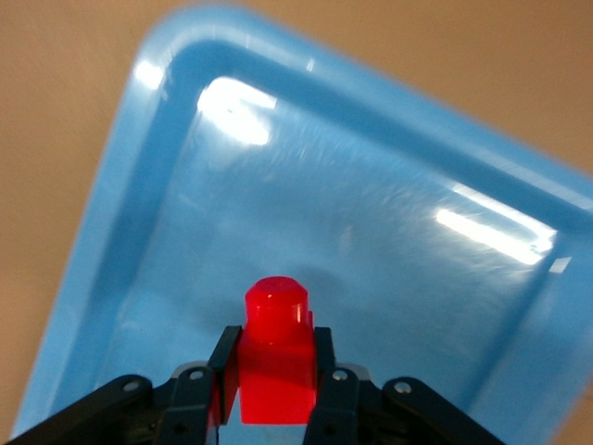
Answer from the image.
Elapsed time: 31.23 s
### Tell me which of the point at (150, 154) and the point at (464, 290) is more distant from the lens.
the point at (464, 290)

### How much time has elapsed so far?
31.23 s

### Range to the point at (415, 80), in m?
about 0.179 m

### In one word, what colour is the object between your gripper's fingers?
Red

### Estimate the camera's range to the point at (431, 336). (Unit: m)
about 0.206 m

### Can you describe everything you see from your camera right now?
My black gripper fingers are at the bottom of the view, with a glossy red plastic piece between them. Beyond them is a shiny blue tray with a rounded corner and bright light reflections, and it looks empty. The tray is resting on a plain tan or brown surface.

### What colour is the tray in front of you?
Light blue

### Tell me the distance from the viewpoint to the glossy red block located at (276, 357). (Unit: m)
about 0.135 m

